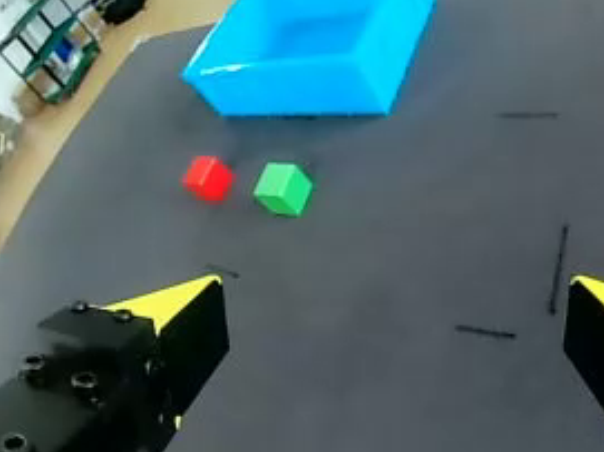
[request] Depth check: is the red cube at [208, 179] in front of the surface at [558, 321] from the camera's point of view?
[reply] no
[request] ok so the surface at [422, 426] and the surface at [275, 290], which one is further away from the camera in this shot
[reply] the surface at [275, 290]
[request] From the camera's point of view, is the surface at [139, 188] or the surface at [279, 179] farther away?
[reply] the surface at [139, 188]
[request] camera distance: the surface at [130, 390] less than the surface at [112, 299]?
[reply] yes
[request] In the actual world, the red cube at [208, 179] is how far from the surface at [130, 390]? Measure in millimetres.
[reply] approx. 361 mm
[request] Distance, the surface at [279, 179] to the surface at [139, 188]? Measure in millimetres.
[reply] approx. 248 mm
